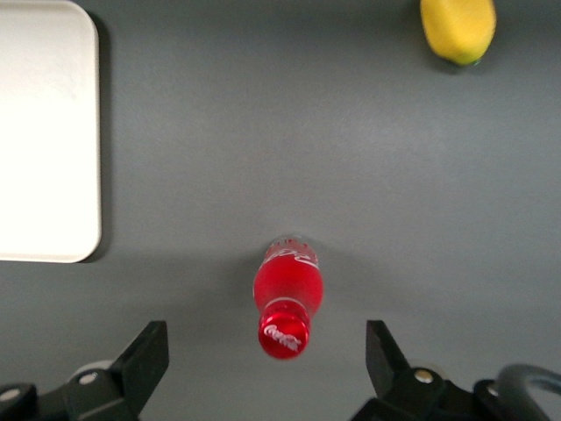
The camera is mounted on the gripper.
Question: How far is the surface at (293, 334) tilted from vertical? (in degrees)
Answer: 84

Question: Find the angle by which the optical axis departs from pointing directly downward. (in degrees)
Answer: 4

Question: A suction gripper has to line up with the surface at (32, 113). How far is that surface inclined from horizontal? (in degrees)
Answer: 1

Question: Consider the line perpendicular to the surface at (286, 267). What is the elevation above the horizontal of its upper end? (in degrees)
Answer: 13

